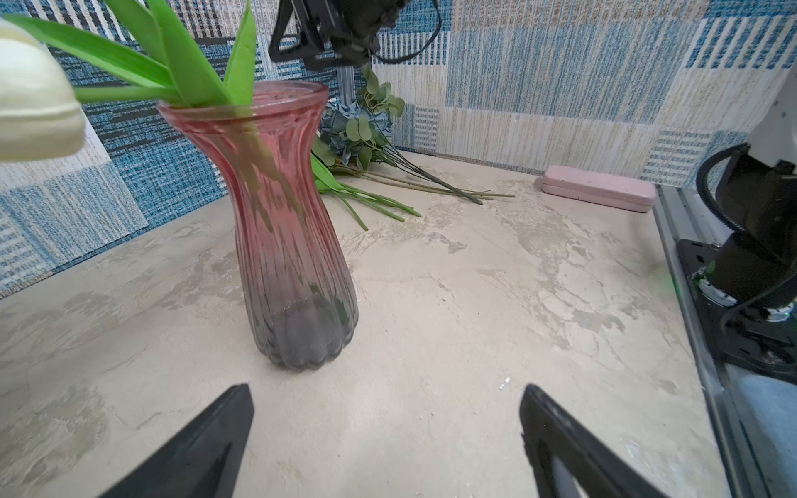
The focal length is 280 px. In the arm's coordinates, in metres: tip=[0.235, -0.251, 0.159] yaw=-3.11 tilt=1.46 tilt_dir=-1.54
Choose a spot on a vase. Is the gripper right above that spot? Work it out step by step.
Vase: pixel (255, 140)
Spot straight below the gripper: below the picture
Error right in the picture: about -0.065 m
Error up in the picture: about 0.108 m
Picture right, in the arm's axes = (cos(yaw), sin(yaw)) = (cos(-3.11), sin(-3.11)) = (-1.000, -0.032)
Picture up, in the arm's axes = (-sin(yaw), cos(yaw)) = (0.032, -1.000)
Move = error right * picture right + error up * picture up = -0.065 * (-1.000, -0.032) + 0.108 * (0.032, -1.000) = (0.068, -0.106) m
Target = tip + move = (0.235, -0.251) + (0.068, -0.106) = (0.303, -0.357) m
Length of the move = sqrt(0.068^2 + (-0.106)^2) = 0.126 m
Lined up (within 0.02 m)? 0.126 >= 0.02, so no
